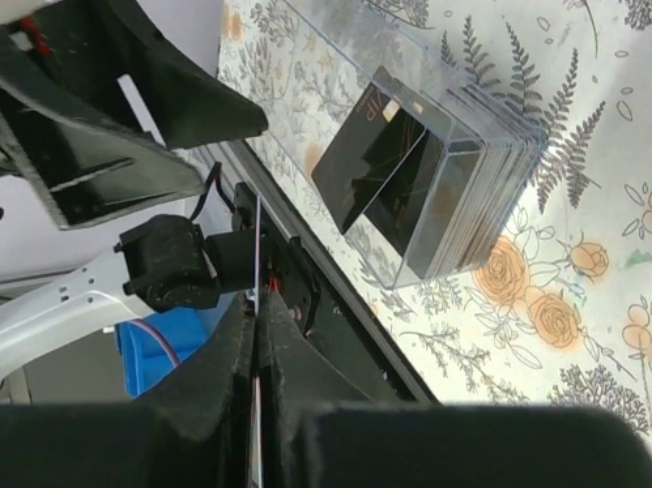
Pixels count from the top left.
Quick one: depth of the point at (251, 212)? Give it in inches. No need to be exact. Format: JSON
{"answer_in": 24}

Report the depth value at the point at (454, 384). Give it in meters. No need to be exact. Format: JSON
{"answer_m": 0.38}

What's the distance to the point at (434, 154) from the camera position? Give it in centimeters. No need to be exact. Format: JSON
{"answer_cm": 29}

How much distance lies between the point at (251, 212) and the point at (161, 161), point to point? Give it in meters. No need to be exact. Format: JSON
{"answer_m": 0.37}

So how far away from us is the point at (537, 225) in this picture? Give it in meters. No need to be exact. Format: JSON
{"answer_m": 0.30}

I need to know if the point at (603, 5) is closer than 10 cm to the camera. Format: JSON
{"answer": false}

